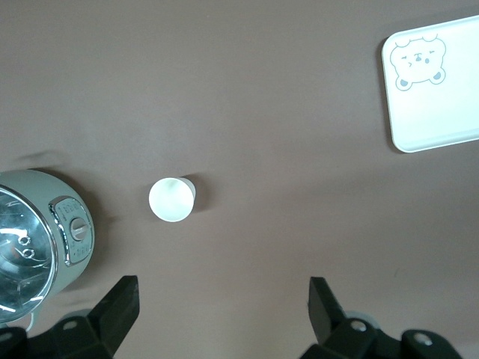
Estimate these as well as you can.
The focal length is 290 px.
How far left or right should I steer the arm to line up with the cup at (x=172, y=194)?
115 millimetres left
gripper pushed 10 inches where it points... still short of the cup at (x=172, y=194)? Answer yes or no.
yes
